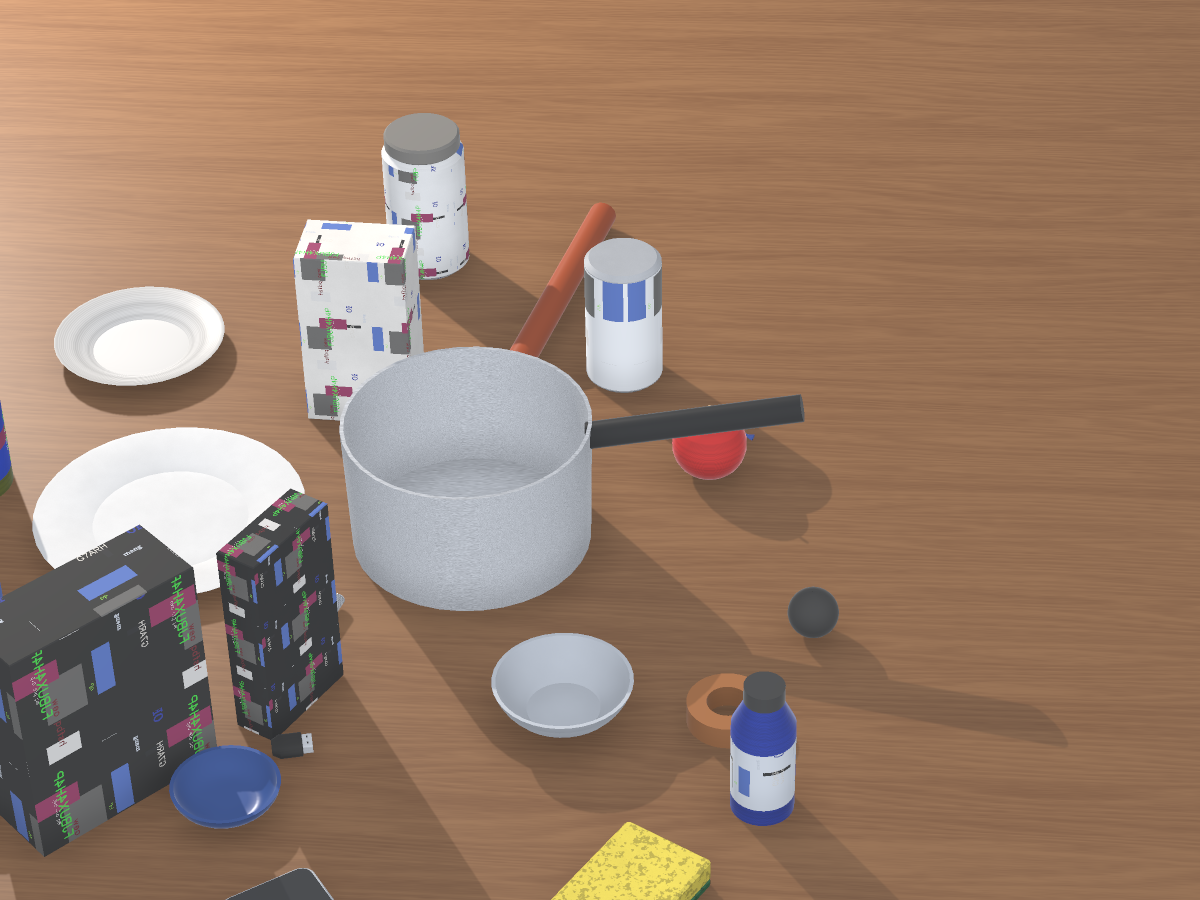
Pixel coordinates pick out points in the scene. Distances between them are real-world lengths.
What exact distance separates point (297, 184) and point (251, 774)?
81.4 centimetres

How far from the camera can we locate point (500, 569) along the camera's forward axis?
233.3 centimetres

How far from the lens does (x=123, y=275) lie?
8.975 feet

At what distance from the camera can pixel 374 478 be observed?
230.6 centimetres

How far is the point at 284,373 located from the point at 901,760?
0.704m

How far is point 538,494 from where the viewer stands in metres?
2.305

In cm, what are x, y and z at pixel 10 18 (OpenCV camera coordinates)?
(-61.4, -45.0, 311.4)

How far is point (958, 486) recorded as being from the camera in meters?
2.470

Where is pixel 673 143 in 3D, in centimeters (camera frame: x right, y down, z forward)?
(7.1, -29.7, 289.8)

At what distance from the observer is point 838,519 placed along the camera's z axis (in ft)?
8.000

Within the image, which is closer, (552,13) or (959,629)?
(959,629)

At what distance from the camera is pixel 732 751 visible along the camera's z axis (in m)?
2.139

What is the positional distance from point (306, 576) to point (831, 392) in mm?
576

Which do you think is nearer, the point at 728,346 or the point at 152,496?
the point at 152,496

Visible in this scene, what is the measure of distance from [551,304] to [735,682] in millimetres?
514

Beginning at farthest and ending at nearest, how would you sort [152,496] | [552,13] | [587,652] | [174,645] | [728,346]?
1. [552,13]
2. [728,346]
3. [152,496]
4. [587,652]
5. [174,645]

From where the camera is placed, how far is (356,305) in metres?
2.478
